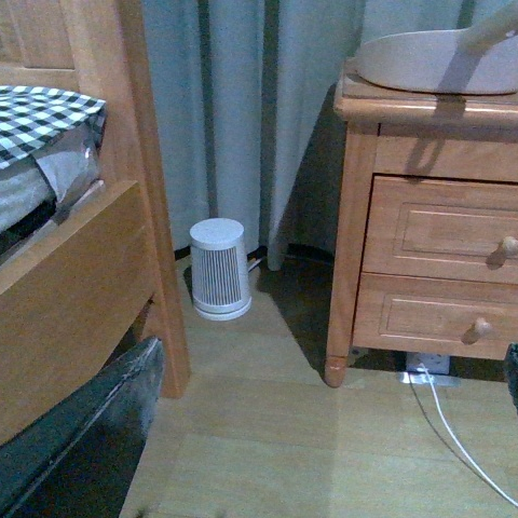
> Sideways distance, fingertips to the black-and-white checked cover at (10, 123)?
Left 25.5 centimetres.
> In the approach direction, what's the distance between the fingertips and the black-and-white checked cover at (10, 123)?
Around 30.4 centimetres.
